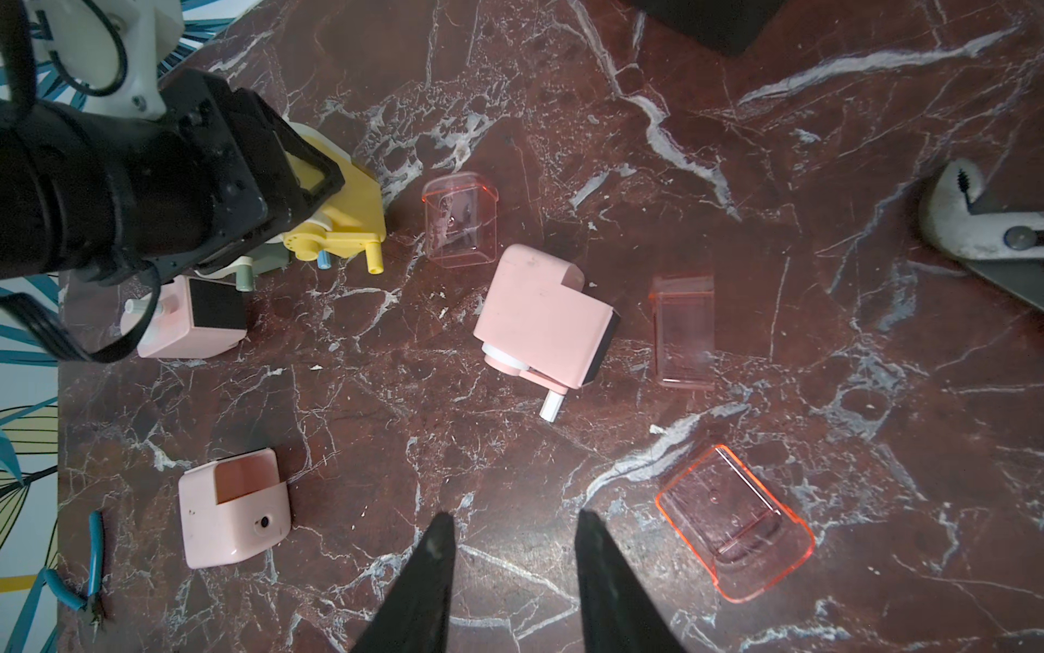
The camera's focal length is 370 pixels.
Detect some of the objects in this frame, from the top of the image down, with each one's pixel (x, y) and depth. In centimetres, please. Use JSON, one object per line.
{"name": "transparent pink plastic container", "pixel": [460, 208], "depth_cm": 27.5}
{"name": "transparent pink plastic container", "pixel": [683, 307], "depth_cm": 19.6}
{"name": "pink plastic device", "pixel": [193, 318], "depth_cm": 32.3}
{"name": "pink plastic device", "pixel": [536, 323], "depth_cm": 22.1}
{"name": "pink plastic housing", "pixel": [173, 333], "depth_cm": 32.5}
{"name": "pink plastic device", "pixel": [234, 509], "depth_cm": 30.1}
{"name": "transparent pink plastic container", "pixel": [747, 541], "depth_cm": 22.0}
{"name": "blue-handled pliers", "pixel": [91, 606], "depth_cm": 42.5}

